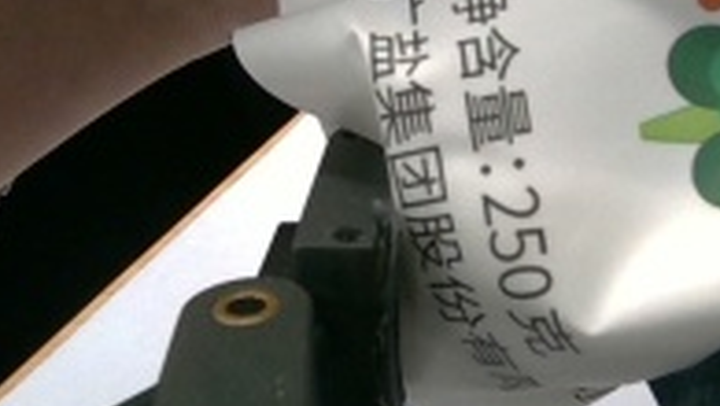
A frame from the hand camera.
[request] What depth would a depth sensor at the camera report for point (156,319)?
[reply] 40.7 cm.
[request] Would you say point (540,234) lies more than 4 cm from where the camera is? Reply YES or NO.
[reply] YES
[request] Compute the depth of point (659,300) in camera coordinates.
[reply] I'd estimate 7.3 cm.
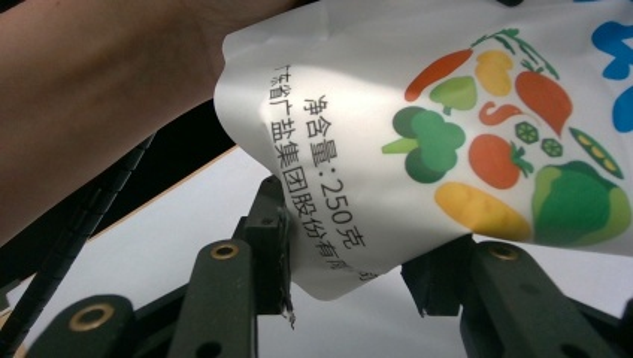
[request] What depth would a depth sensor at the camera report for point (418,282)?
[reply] 8.5 cm.
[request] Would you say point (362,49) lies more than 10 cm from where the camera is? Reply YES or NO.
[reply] NO
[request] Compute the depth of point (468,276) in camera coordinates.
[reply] I'd estimate 7.4 cm.
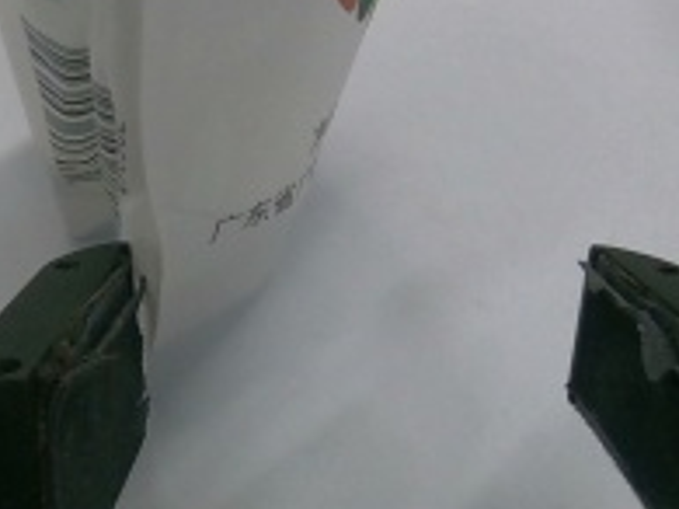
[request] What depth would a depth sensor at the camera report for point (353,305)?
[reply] 13.6 cm.
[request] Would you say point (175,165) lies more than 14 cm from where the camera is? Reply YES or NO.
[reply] NO
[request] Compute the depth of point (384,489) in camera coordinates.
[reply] I'd estimate 11.5 cm.
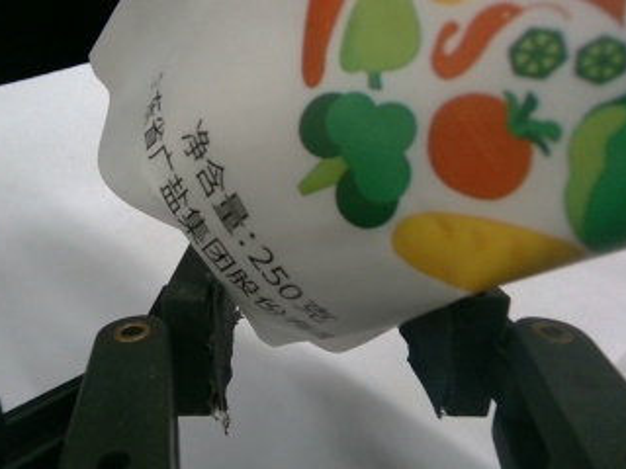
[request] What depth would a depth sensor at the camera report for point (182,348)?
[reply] 7.4 cm.
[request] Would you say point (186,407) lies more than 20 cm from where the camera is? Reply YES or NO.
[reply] NO
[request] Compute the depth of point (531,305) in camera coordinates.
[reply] I'd estimate 17.7 cm.
